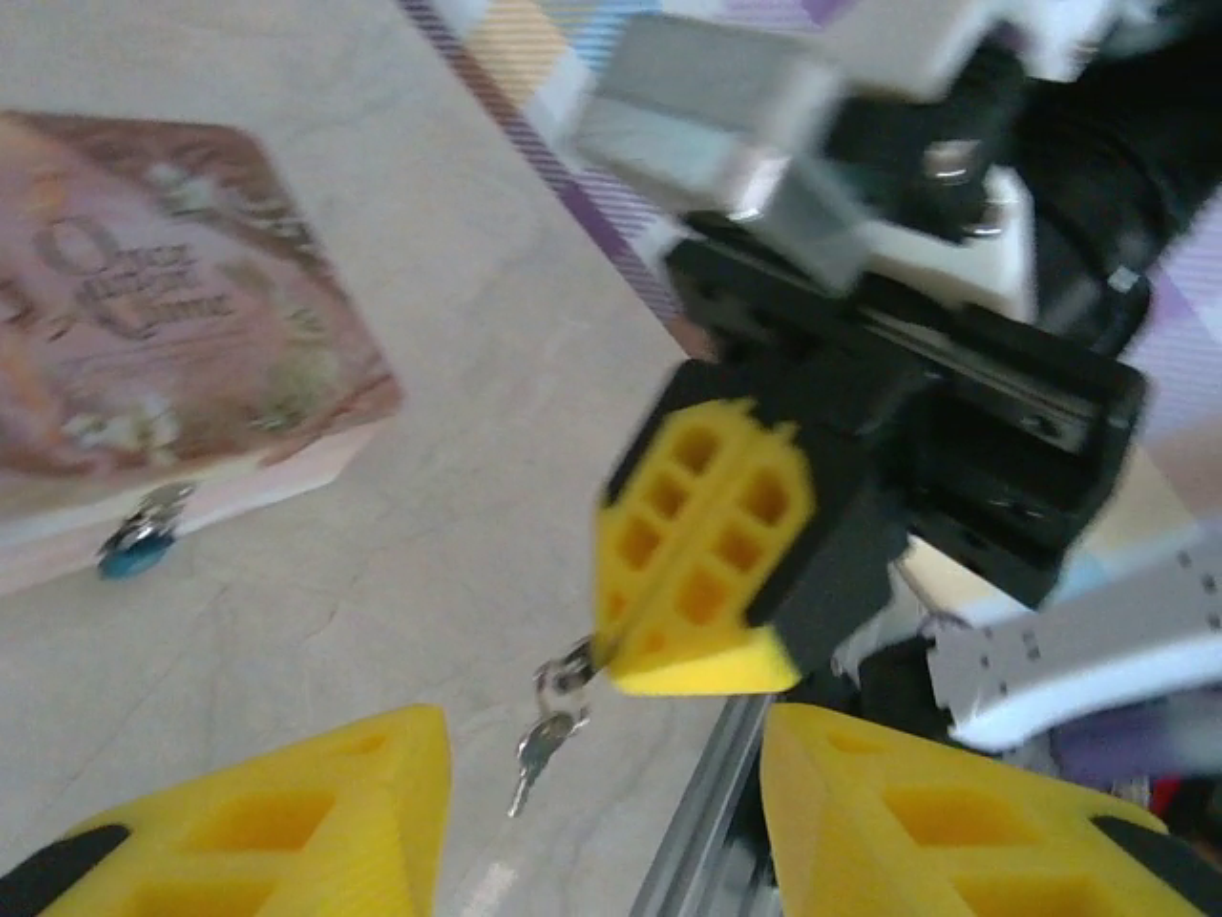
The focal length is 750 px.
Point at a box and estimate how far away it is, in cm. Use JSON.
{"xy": [193, 371], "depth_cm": 31.3}
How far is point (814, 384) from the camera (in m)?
0.146
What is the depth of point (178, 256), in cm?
33.3
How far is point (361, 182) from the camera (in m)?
0.555
